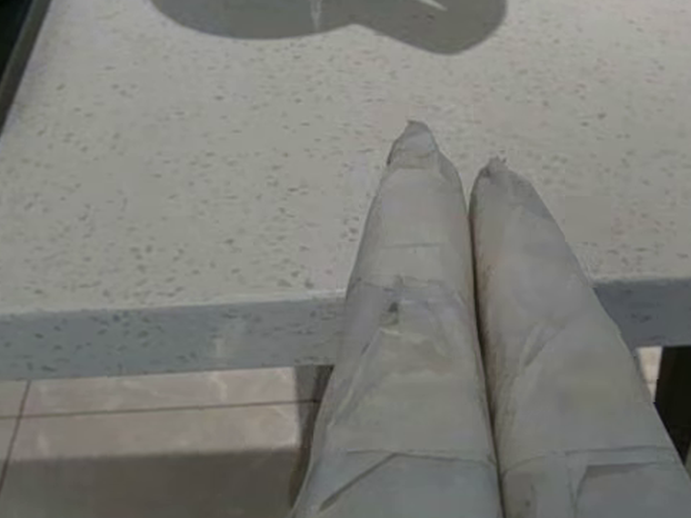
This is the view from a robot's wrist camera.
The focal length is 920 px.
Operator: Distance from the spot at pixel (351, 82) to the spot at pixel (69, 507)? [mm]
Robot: 917 millimeters
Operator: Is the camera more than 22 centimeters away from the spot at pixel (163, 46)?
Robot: Yes
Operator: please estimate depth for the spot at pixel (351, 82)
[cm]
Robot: 39.4 centimeters
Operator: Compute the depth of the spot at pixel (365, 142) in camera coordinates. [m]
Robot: 0.365 meters
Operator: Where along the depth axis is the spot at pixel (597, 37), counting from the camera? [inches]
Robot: 16.0 inches
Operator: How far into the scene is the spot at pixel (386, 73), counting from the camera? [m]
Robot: 0.397 meters
